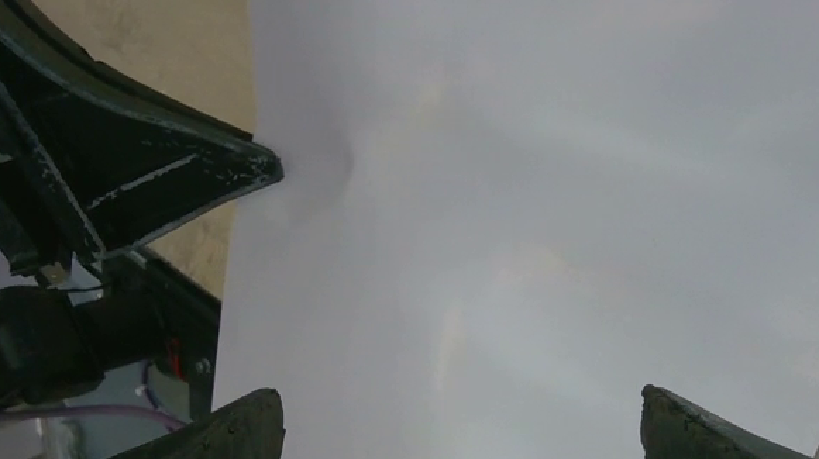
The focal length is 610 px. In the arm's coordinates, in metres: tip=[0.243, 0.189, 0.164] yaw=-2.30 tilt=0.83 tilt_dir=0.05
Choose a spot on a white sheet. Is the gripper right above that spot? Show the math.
White sheet: at (606, 140)
Going straight down, the gripper lands at: (673, 286)
Gap right in the image ≈ -0.034 m
Gap up in the image ≈ 0.061 m
Image right, in the arm's axes = (cos(yaw), sin(yaw)) = (cos(-2.30), sin(-2.30)) = (-0.666, -0.746)
Image up, in the arm's axes = (-sin(yaw), cos(yaw)) = (0.746, -0.666)
Move = gap right * image right + gap up * image up = -0.034 * (-0.666, -0.746) + 0.061 * (0.746, -0.666) = (0.068, -0.015) m
Goal = tip + move = (0.243, 0.189) + (0.068, -0.015) = (0.311, 0.174) m
Length of the move = sqrt(0.068^2 + (-0.015)^2) = 0.070 m
Lined up (within 0.02 m)? 0.070 >= 0.02, so no
